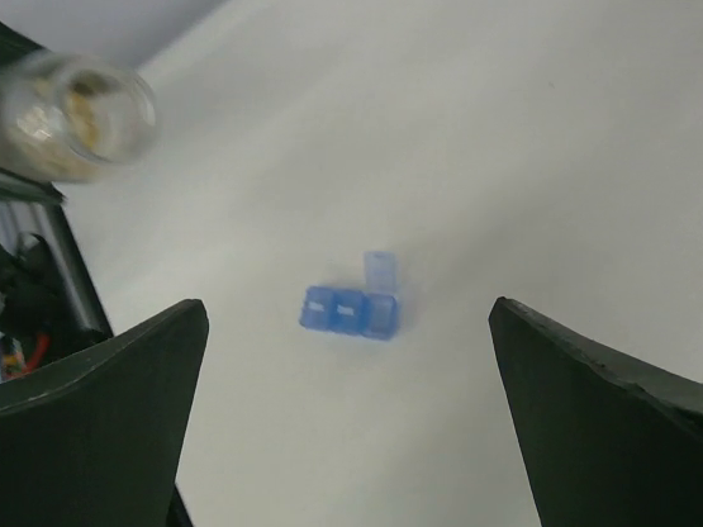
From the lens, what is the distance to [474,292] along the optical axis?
1.443 ft

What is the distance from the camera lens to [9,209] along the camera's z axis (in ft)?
2.204

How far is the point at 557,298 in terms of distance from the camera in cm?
41.6

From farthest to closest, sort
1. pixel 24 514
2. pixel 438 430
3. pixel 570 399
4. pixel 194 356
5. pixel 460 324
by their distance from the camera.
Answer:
pixel 460 324
pixel 438 430
pixel 194 356
pixel 570 399
pixel 24 514

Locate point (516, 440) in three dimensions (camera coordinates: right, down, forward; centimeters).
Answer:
(12.8, 13.7, 38.5)

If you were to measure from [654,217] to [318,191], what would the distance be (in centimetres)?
31.7

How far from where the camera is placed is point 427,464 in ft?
1.305

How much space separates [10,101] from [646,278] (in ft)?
1.428

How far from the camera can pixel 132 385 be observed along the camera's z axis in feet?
0.330

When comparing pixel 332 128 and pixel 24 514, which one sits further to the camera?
pixel 332 128

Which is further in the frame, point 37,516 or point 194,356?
point 194,356

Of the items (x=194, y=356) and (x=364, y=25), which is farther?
(x=364, y=25)

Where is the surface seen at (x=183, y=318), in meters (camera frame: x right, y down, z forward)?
(-0.044, 0.014, 0.130)

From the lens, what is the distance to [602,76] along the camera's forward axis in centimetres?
48.3

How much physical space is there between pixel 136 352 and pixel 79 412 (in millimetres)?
22

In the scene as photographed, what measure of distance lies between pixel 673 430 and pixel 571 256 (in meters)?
0.389

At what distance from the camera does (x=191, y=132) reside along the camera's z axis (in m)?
0.629

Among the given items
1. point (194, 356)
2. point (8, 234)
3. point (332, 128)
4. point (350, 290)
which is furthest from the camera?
point (8, 234)

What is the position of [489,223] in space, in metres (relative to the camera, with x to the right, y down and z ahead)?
(0.128, -0.037, 0.461)

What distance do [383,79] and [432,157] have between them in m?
0.129

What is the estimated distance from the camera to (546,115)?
0.485 meters

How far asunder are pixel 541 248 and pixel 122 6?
64.5cm

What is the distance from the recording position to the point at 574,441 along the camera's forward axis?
0.096m
